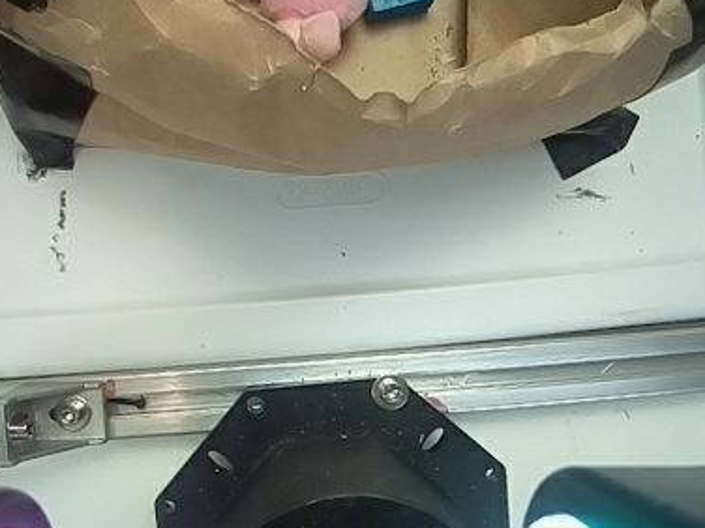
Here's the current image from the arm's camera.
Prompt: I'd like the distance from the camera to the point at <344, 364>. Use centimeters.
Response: 29.2 centimeters

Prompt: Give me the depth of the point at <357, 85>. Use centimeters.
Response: 29.1 centimeters

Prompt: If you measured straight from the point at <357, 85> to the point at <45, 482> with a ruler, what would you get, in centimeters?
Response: 24.3 centimeters

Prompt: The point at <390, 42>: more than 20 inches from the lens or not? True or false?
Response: false

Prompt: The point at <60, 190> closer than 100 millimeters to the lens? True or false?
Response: false

